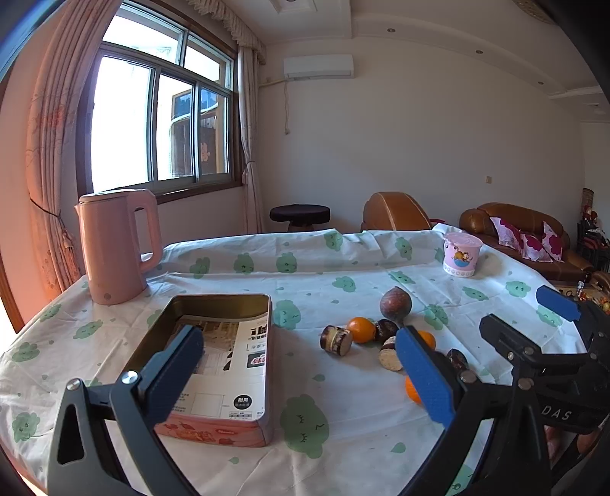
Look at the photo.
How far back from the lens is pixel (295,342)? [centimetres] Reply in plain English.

28.9 cm.

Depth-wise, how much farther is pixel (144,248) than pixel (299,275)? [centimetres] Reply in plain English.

The gap is 70.2 cm.

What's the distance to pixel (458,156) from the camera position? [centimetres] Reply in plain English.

201.7 cm.

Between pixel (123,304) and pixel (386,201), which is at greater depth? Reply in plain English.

My answer is pixel (386,201).

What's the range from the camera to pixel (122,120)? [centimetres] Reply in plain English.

About 89.7 cm.

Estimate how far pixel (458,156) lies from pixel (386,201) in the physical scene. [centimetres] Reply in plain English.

They're about 158.1 cm apart.

